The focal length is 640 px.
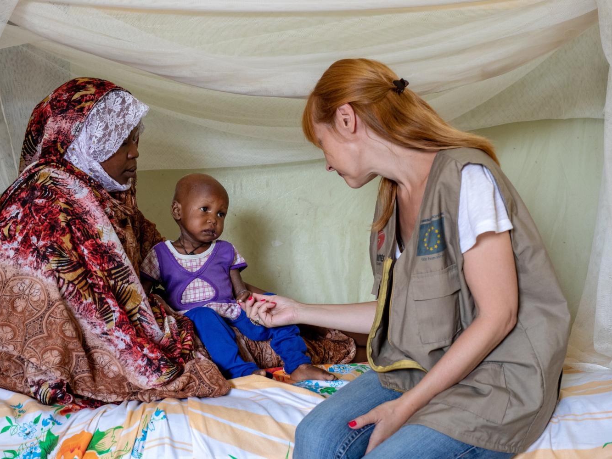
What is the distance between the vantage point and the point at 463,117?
2729mm

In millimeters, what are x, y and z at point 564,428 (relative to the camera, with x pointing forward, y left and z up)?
(1607, -640, -492)

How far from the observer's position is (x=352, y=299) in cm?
314

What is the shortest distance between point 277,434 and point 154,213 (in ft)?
5.34

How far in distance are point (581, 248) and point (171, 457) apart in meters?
1.95

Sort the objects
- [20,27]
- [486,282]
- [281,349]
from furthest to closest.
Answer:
[281,349] → [20,27] → [486,282]

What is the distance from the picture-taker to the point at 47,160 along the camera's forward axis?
2.08m

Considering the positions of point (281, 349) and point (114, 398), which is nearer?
point (114, 398)

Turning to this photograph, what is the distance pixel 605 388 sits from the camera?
1.77 meters

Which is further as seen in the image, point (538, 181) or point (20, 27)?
point (538, 181)

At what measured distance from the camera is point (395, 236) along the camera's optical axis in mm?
1706

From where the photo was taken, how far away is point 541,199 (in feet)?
9.22

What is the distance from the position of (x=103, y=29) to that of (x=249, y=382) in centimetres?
118

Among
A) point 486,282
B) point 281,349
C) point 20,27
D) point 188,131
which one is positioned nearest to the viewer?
point 486,282

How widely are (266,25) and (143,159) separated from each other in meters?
0.93

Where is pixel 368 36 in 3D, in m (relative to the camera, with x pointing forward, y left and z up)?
(2.19, -0.21, 0.66)

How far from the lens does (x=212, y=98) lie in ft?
8.22

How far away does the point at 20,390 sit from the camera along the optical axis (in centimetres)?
190

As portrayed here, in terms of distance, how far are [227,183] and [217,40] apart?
0.97 meters

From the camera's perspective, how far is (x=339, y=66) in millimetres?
1630

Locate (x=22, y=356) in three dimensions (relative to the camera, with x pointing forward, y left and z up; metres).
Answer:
(1.89, 0.84, -0.38)

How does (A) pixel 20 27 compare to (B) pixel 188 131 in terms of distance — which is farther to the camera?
(B) pixel 188 131

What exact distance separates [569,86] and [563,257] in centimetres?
72
